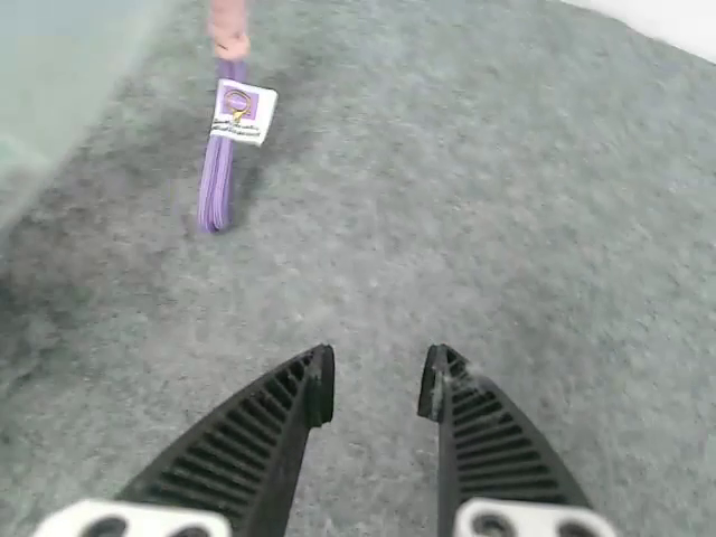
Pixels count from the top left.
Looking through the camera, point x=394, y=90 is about three hundred twenty-eight millimetres away.
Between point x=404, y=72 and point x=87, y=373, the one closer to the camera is point x=87, y=373.
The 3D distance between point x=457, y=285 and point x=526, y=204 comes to seventy-five millimetres.
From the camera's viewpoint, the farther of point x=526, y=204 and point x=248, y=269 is point x=526, y=204.
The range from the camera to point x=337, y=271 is two hundred seventy-four millimetres.
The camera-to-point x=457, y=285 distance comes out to two hundred eighty-five millimetres.
